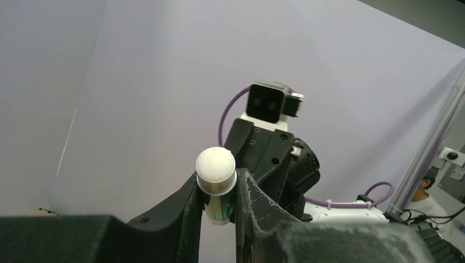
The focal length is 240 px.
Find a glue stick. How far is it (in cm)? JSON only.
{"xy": [215, 164], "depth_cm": 10.7}
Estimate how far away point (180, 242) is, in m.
0.075
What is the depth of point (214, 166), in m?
0.106
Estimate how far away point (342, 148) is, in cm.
71.2
